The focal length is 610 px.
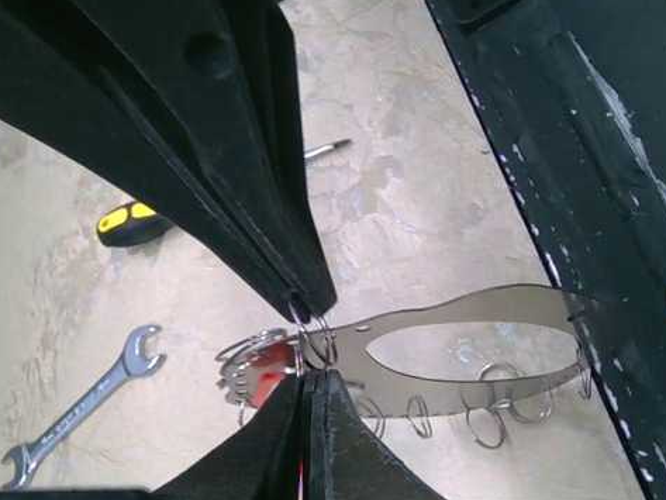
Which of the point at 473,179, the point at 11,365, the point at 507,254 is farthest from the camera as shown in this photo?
the point at 11,365

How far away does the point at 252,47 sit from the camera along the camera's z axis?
0.456 ft

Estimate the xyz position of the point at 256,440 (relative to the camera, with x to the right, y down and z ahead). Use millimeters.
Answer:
(-13, 32, 99)

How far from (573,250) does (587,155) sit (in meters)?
0.050

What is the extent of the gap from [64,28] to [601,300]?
257 mm

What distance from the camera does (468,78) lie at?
14.21 inches

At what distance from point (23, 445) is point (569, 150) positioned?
1.395 ft

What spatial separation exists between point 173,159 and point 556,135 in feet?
0.831

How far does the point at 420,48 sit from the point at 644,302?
209 millimetres

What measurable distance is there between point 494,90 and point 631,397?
0.601ft

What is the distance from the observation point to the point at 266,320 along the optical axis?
377mm

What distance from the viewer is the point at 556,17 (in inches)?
13.42

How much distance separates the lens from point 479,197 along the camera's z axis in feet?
1.098

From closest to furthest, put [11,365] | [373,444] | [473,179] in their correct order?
[373,444] < [473,179] < [11,365]

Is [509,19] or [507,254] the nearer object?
[507,254]

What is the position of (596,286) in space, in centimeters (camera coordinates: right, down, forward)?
(12.6, 1.8, 28.6)

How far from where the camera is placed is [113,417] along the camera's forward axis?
0.414m

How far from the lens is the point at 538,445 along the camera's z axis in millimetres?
277

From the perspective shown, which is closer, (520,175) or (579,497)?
(579,497)

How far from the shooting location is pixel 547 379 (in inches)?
11.04

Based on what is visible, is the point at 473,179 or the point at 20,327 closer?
the point at 473,179

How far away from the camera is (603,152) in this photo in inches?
11.96

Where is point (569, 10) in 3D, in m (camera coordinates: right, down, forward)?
(0.131, -0.132, 0.338)
